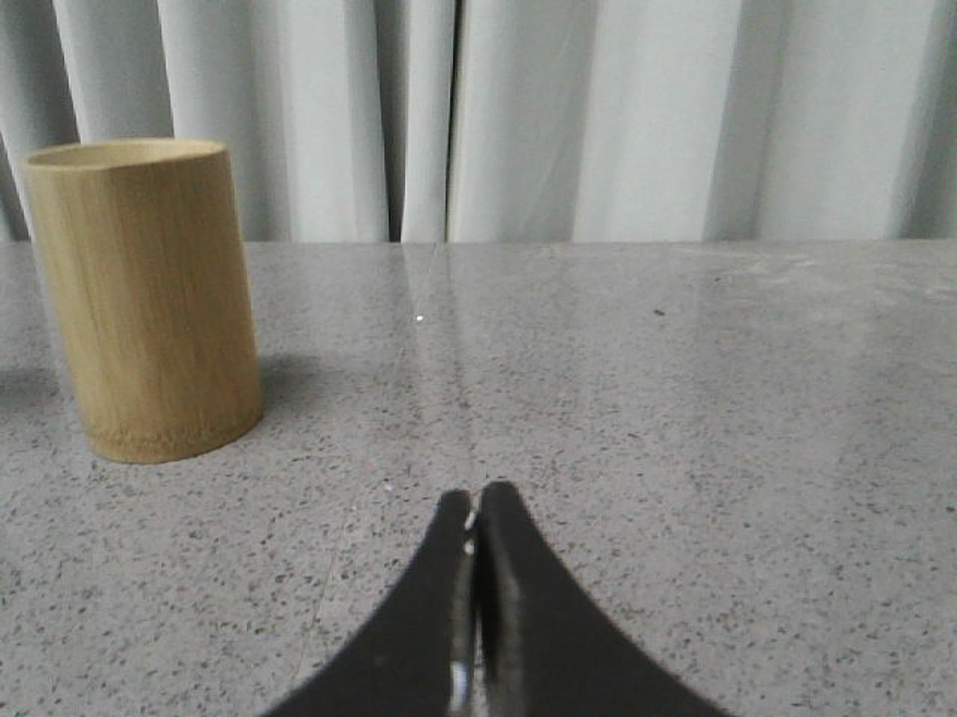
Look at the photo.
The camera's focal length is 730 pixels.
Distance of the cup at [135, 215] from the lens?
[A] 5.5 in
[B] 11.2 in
[B] 11.2 in
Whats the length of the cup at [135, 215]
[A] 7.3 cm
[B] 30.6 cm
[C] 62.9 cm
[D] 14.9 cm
[D] 14.9 cm
